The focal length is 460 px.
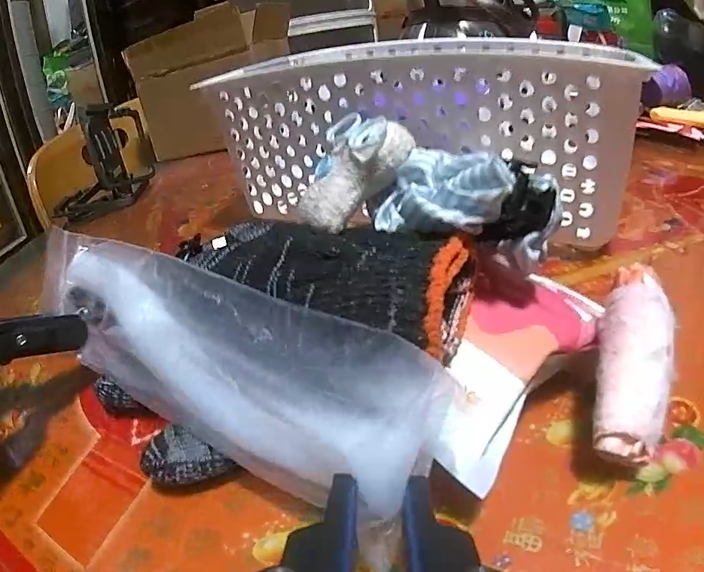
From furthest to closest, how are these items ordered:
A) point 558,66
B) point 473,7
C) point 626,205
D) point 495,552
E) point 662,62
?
point 662,62 > point 473,7 > point 626,205 > point 558,66 > point 495,552

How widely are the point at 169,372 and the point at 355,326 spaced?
0.083m

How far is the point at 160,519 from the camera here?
0.151m

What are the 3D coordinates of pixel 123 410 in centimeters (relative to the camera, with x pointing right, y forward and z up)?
(-11.4, 20.2, -5.7)

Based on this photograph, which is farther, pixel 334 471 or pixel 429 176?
pixel 429 176

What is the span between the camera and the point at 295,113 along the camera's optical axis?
27.5cm

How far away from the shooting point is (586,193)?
231 mm

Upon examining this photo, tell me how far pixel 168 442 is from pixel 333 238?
104mm

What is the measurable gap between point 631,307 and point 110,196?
548 mm

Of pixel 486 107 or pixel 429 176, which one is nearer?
pixel 429 176

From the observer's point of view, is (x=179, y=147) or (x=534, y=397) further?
(x=179, y=147)

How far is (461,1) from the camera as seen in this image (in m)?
0.438

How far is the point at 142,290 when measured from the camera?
194 mm

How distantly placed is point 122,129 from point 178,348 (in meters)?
0.718

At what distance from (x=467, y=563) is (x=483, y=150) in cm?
21.5

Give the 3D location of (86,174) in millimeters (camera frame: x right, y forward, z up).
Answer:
(-426, 650, 198)

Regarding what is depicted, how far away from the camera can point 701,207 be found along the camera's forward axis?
0.313 m

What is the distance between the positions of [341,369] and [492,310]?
6.5cm

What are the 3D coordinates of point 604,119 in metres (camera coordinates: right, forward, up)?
(0.126, 0.202, 0.091)

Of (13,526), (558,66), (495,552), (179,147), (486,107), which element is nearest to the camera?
(495,552)

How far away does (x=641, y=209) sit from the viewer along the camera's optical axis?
31.1cm

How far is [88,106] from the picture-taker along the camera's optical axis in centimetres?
45.3

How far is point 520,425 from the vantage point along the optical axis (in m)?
0.165
